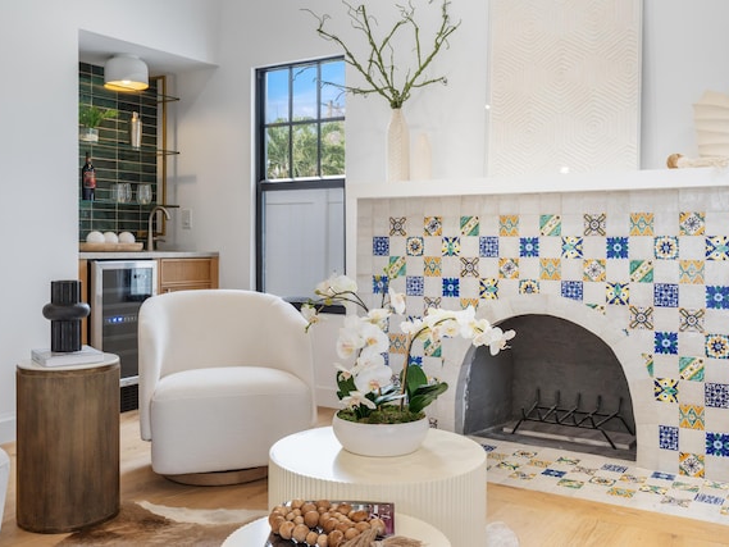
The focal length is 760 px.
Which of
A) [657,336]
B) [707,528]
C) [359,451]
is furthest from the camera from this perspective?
[657,336]

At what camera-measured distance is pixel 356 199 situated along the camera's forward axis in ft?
13.5

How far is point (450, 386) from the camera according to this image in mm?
3852

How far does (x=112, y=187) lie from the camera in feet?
16.4

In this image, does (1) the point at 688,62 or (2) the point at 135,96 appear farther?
(2) the point at 135,96

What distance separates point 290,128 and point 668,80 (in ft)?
7.64

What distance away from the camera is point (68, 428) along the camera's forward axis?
260 centimetres

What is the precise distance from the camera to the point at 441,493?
1.90 meters

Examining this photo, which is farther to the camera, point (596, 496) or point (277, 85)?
point (277, 85)

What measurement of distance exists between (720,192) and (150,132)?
12.2ft

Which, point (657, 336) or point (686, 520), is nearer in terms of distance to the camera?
point (686, 520)

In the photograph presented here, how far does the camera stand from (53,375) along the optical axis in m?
2.60

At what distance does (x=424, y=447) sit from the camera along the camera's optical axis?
222 cm

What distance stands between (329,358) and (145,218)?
1739 millimetres

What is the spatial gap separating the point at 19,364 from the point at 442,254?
206cm

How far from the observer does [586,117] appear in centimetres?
361

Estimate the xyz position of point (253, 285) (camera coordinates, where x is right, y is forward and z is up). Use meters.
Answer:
(-0.73, 4.99, -0.08)

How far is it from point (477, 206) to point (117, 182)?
257cm

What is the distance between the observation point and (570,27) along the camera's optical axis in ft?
12.0

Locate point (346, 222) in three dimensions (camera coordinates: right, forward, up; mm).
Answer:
(-100, 4243, 285)

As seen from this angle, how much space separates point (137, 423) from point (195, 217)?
5.02 ft

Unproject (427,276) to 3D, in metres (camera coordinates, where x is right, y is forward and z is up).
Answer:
(0.32, 3.94, -0.01)

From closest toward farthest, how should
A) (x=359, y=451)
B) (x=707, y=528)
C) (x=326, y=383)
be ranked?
(x=359, y=451)
(x=707, y=528)
(x=326, y=383)
